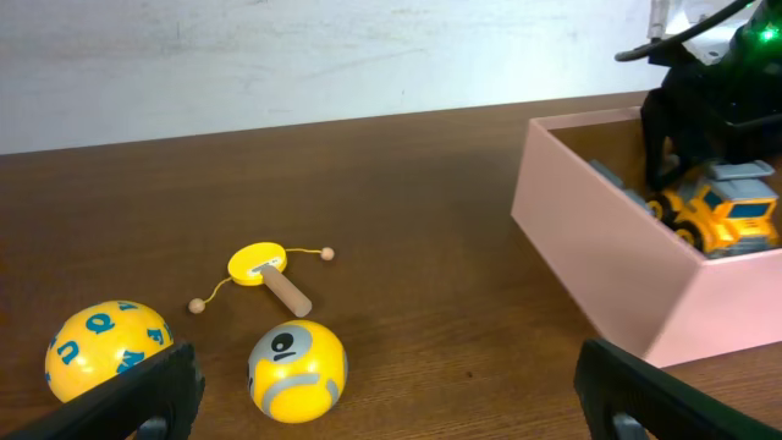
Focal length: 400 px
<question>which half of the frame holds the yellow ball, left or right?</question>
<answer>left</answer>
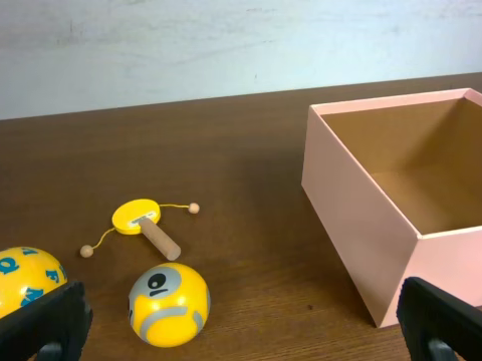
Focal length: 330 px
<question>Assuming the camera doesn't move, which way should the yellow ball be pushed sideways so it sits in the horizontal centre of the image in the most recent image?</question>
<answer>right</answer>
